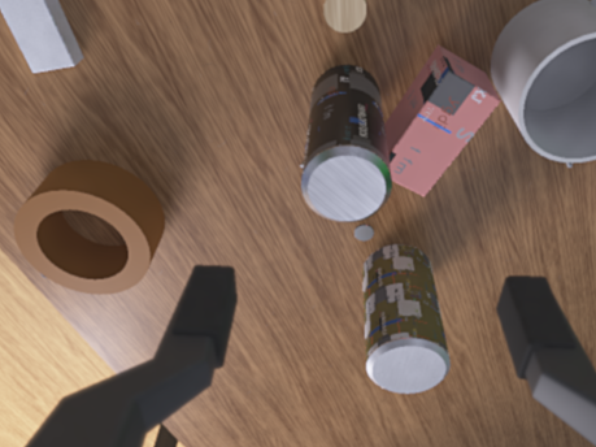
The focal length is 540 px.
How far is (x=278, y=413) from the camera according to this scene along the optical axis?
2.208 ft

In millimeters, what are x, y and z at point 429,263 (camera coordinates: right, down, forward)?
(122, 37, 497)

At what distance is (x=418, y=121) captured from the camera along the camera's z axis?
370mm

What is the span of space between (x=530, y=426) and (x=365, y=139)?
1.724 feet

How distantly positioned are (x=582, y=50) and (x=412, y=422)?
0.476 m

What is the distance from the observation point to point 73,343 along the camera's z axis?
1719mm

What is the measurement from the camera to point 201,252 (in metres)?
0.524

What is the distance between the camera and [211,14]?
1.279 ft

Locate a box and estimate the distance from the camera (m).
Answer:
(436, 120), 0.369 m

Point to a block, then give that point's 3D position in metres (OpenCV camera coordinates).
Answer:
(37, 20), at (-0.180, -0.141, 0.384)

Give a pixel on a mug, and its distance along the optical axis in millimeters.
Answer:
(584, 77), 391 millimeters

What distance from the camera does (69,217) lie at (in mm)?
509

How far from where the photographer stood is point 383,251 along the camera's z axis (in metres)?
0.494

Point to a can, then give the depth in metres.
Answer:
(346,147), 0.299 metres

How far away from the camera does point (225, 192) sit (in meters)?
0.481

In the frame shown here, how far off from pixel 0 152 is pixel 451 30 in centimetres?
38.1

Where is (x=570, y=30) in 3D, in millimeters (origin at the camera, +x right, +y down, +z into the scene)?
(162, -115, 313)

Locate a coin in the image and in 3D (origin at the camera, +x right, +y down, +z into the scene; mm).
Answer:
[364,231], at (61, 8, 493)

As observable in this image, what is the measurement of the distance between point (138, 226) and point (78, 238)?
4.01 inches
